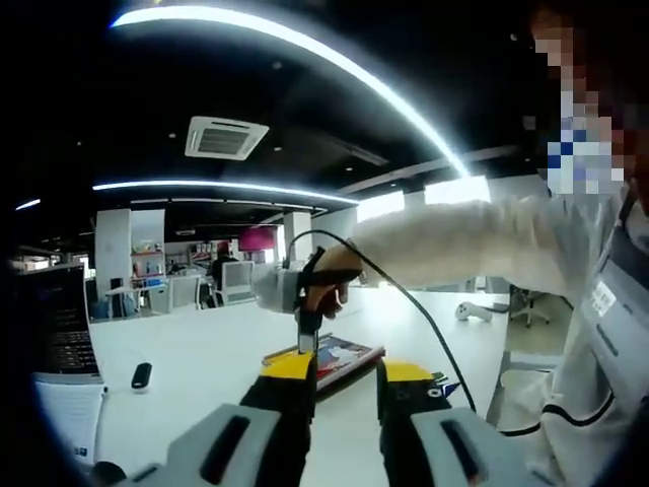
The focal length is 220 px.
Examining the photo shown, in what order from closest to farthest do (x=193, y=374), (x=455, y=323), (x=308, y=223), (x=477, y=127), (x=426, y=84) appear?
(x=193, y=374), (x=455, y=323), (x=426, y=84), (x=477, y=127), (x=308, y=223)

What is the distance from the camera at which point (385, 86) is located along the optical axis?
1598 millimetres

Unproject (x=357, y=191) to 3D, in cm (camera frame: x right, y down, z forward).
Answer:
(42.4, -154.8, 478.2)

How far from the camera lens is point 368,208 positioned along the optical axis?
509.0 cm

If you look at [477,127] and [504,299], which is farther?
[477,127]

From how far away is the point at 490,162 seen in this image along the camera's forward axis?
298.7cm

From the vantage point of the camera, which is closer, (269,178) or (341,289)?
(341,289)

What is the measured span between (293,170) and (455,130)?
112.52 inches

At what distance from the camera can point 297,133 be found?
2.52 meters

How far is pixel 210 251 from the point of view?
463.0cm

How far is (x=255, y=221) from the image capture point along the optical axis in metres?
5.15

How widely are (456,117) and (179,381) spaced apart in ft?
11.37

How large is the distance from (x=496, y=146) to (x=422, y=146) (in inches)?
55.68

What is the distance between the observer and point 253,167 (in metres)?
3.22

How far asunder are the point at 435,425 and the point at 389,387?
1.24 inches

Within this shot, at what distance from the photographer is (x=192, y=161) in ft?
7.96

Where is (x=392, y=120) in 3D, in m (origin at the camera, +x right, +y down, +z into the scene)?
(0.725, -1.860, 2.389)
